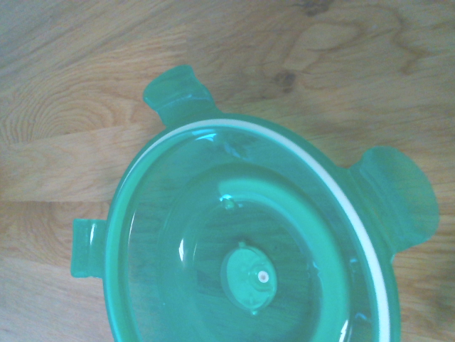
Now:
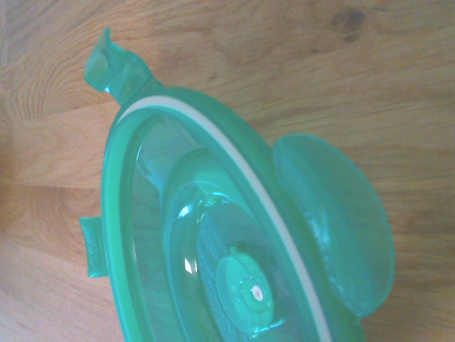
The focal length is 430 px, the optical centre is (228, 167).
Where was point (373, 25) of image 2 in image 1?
[301, 82]
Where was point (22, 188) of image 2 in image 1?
[8, 204]
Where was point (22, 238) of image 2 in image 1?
[7, 249]
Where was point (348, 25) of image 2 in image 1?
[285, 81]
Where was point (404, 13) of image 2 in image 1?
[320, 76]
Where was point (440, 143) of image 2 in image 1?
[344, 161]
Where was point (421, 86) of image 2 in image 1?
[332, 124]
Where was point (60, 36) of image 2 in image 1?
[51, 72]
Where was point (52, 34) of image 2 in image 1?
[43, 70]
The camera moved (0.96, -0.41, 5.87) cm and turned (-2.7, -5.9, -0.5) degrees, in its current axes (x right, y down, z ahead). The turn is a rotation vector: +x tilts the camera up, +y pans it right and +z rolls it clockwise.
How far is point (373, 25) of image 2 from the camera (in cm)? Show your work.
In image 1: (301, 82)
Lens distortion: small
Corrected for the turn = (301, 82) rotated by (2.7, 5.9, 0.5) degrees = (349, 59)
Disparity in y = 59 - 25 = 34 px
Pixels from centre = 59 - 167 = -108 px
Depth = (focal length · move down - pixels from centre · move ahead) / disparity = (430 · (-0.41) - (-108) · 5.87) / 34 = (-176.3 - (-633.96)) / 34 = 457.66 / 34 = 13.5 cm
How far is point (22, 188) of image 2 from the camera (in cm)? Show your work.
In image 1: (8, 204)
Lens distortion: small
Corrected for the turn = (8, 204) rotated by (2.7, 5.9, 0.5) degrees = (62, 181)
Disparity in x = 62 - 22 = 40 px
Pixels from centre = 62 - 228 = -166 px
Depth = (focal length · move right - pixels from centre · move ahead) / disparity = (430 · 0.96 - (-166) · 5.87) / 40 = (412.8 - (-974.42)) / 40 = 1387.22 / 40 = 34.7 cm
